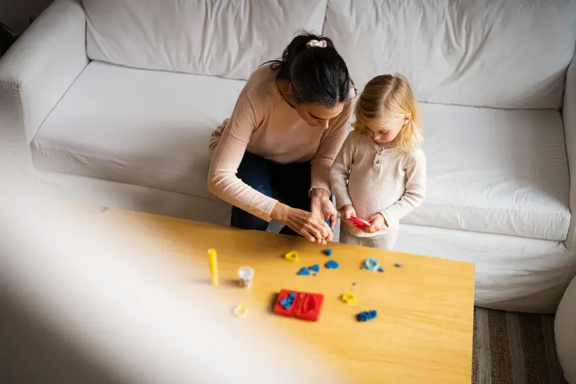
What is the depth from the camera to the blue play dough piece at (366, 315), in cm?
116.9
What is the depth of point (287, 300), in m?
1.193
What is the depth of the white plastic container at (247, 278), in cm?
123.8
